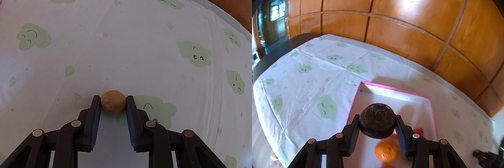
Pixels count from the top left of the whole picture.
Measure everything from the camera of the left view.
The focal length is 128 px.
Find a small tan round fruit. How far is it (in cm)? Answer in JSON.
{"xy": [113, 105], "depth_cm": 10.9}
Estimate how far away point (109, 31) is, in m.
0.162
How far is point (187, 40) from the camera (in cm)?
16.8
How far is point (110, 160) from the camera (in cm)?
9.7
